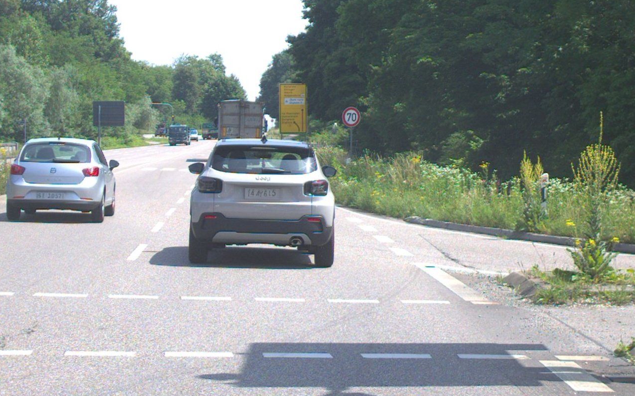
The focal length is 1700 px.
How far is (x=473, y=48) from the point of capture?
42.8 meters

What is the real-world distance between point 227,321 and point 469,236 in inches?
599

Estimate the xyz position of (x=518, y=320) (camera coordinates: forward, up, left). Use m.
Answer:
(15.39, -1.09, -1.80)

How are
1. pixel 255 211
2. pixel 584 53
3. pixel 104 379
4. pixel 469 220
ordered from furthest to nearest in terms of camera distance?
pixel 584 53, pixel 469 220, pixel 255 211, pixel 104 379

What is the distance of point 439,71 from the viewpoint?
49.8m

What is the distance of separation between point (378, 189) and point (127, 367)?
25.9 meters

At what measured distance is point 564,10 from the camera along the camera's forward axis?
45.1m

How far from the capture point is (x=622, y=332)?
1442cm

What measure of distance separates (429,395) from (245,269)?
399 inches

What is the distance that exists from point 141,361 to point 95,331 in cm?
200

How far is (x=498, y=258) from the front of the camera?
2454cm

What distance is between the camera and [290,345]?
1318cm

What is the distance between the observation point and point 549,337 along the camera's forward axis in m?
14.0

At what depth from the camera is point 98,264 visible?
809 inches

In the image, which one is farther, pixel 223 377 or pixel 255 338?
pixel 255 338

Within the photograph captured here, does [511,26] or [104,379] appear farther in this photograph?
[511,26]

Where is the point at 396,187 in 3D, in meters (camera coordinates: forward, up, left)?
(37.37, 0.23, -1.74)

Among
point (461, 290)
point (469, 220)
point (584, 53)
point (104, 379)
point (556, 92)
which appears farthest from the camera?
point (556, 92)

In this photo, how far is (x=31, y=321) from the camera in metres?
14.3

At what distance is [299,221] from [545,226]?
31.4 feet

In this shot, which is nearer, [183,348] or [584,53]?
[183,348]

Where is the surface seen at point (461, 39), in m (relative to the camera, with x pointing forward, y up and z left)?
(49.48, 4.59, -4.19)

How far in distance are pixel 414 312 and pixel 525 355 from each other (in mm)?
3140
